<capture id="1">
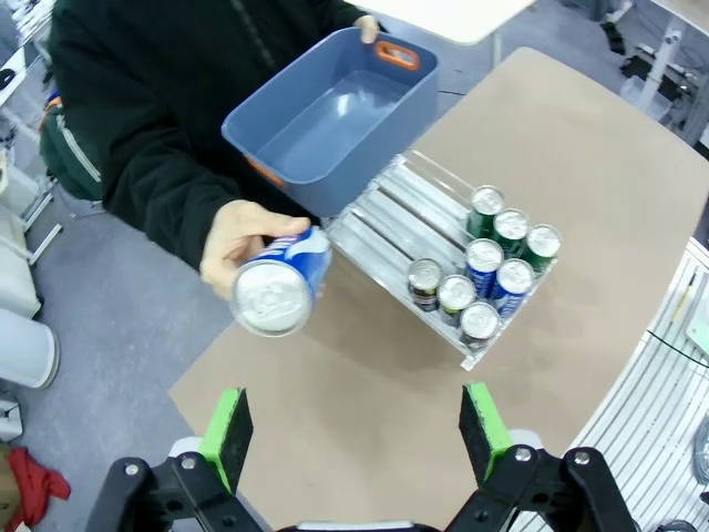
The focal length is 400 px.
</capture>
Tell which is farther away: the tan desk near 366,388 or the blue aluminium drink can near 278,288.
tan desk
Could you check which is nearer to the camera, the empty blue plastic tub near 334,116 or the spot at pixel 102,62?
spot at pixel 102,62
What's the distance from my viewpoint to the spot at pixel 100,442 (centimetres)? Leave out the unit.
158.4
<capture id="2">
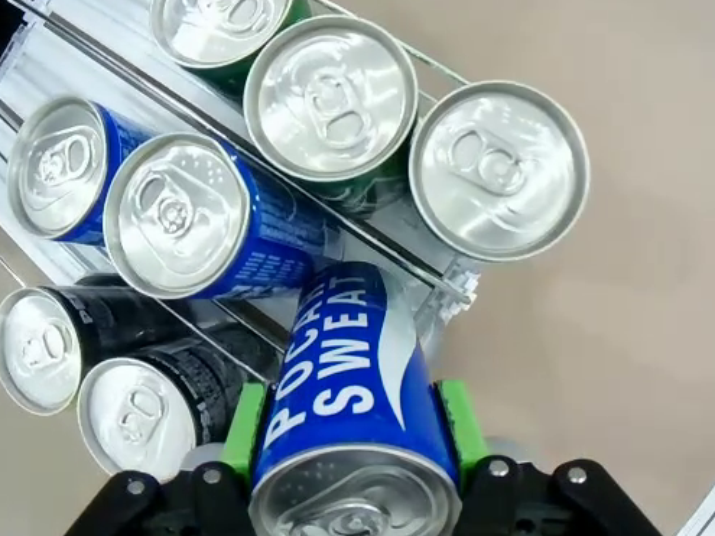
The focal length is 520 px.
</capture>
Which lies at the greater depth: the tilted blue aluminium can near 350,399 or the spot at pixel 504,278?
spot at pixel 504,278
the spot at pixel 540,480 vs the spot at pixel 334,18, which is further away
spot at pixel 334,18
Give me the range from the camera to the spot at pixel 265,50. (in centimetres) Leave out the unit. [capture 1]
56.1
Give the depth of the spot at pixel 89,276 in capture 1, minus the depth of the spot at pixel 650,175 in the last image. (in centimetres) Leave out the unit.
172.0
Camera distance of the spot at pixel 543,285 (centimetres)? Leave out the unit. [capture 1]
65.0
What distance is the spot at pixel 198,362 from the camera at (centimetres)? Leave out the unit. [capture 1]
72.1
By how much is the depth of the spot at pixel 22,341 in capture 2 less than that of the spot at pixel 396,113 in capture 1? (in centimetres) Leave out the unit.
29.1
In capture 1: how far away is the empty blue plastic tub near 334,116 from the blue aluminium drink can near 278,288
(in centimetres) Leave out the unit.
43.4
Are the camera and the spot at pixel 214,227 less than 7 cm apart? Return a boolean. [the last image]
False
